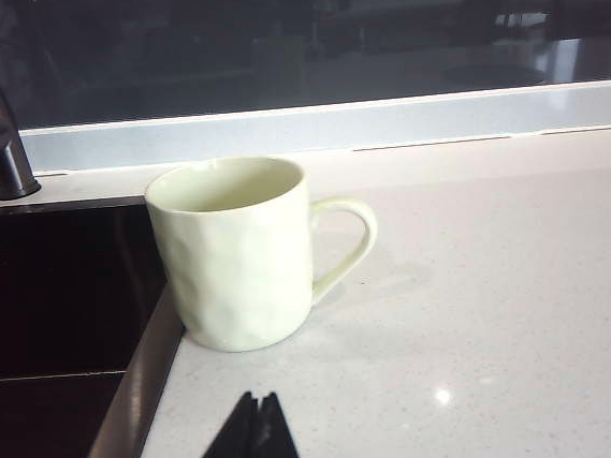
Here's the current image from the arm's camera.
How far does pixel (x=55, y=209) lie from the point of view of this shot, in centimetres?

approximately 49.2 cm

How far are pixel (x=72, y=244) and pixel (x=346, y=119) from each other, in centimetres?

approximately 32.7 cm

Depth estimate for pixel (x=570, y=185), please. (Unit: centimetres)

approximately 45.3 cm

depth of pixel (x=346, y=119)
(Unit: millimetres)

approximately 582 mm

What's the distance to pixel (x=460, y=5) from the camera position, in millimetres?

approximately 555 mm

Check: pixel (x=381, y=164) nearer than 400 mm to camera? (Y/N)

N

